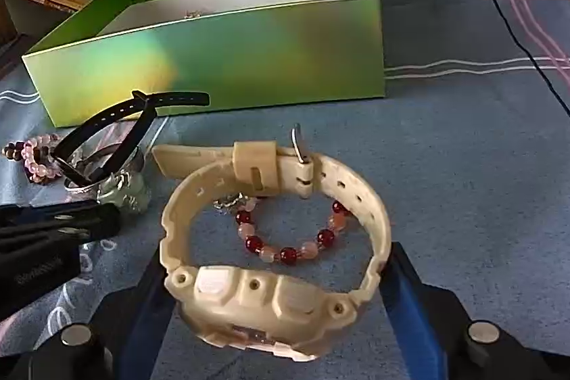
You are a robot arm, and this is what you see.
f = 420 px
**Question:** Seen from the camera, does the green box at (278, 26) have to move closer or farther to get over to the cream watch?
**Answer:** Closer.

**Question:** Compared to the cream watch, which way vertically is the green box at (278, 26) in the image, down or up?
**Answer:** Up.

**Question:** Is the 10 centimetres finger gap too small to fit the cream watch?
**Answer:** No.

